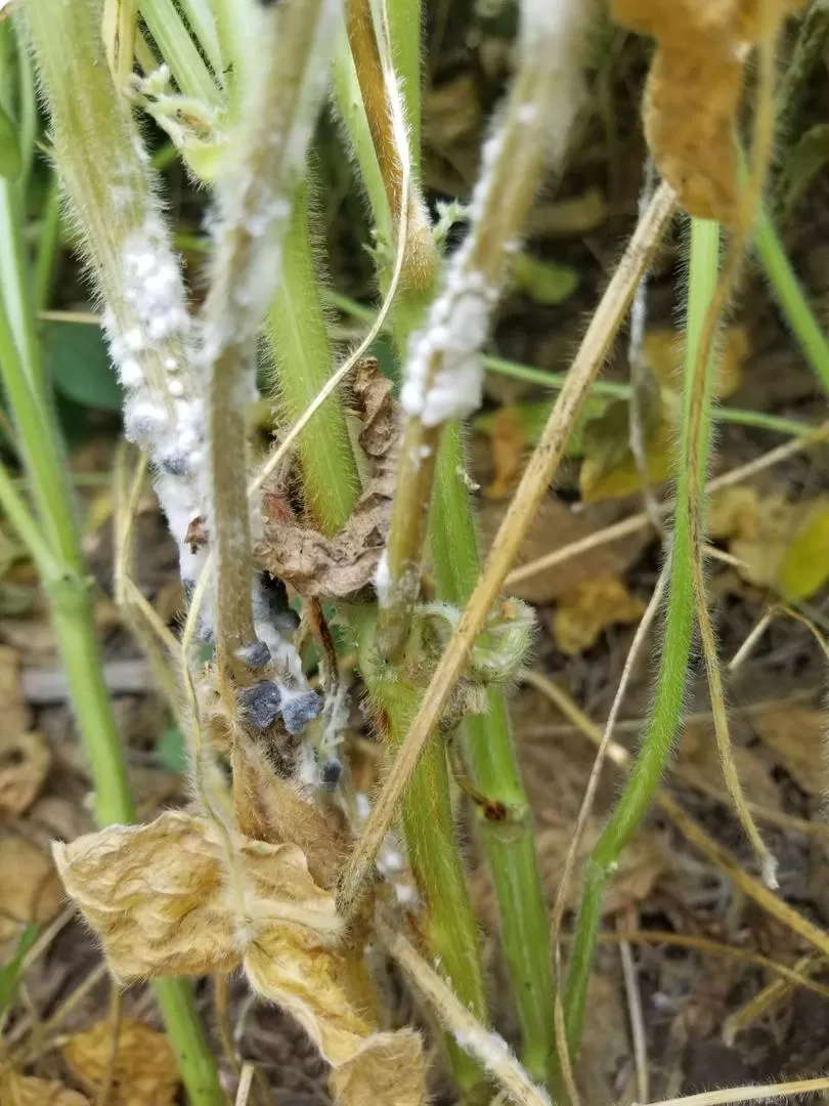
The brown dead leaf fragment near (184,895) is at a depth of 20.9 cm.
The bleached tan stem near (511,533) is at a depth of 19.1 cm.
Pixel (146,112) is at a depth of 20.9 cm.
